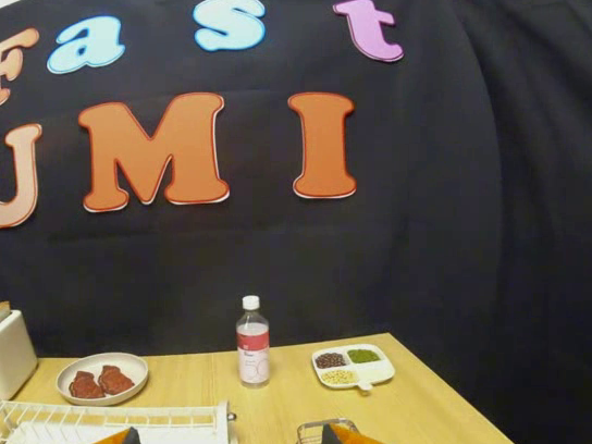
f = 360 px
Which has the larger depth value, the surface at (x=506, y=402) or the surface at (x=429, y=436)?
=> the surface at (x=506, y=402)
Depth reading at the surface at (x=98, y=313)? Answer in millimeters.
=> ~748 mm
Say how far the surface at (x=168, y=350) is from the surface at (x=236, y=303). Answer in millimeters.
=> ~225 mm
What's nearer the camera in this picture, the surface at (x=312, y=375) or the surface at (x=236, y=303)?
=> the surface at (x=312, y=375)
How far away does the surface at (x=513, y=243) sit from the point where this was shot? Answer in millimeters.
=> ~869 mm
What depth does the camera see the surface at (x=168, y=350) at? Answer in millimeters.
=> ~779 mm
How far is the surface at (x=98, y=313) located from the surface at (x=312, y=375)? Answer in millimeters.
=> ~544 mm
